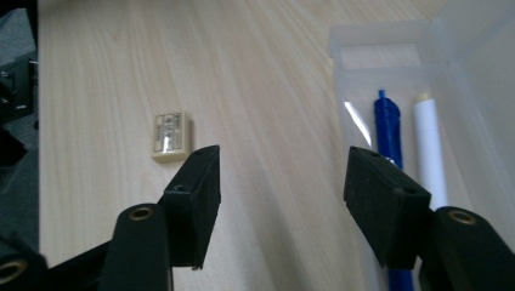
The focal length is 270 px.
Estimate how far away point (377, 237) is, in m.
0.079
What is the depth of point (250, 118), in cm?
18.8
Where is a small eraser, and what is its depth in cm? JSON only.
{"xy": [170, 148], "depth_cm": 16.8}
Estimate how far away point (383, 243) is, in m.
0.076
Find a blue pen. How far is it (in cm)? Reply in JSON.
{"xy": [386, 112], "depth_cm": 17.0}
